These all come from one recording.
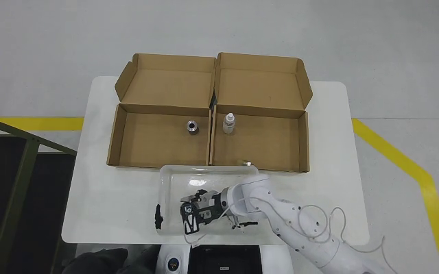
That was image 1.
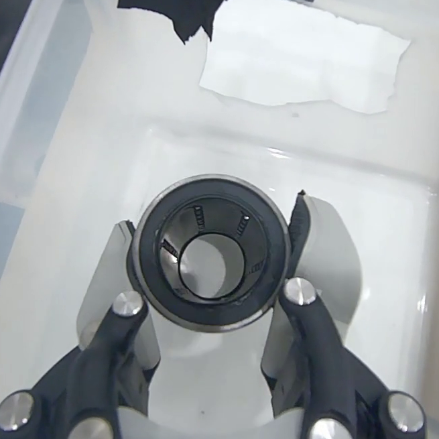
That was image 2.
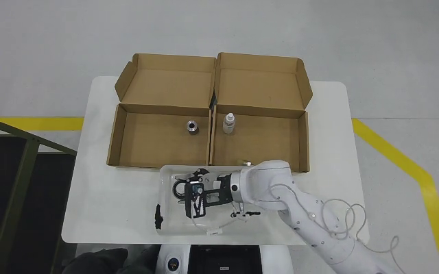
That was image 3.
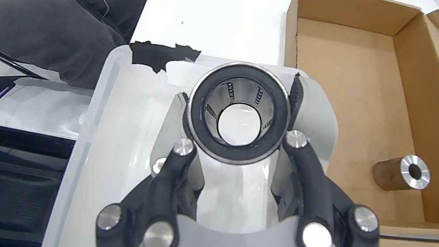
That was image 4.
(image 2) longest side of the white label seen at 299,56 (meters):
0.07
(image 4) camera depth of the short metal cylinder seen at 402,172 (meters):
0.23
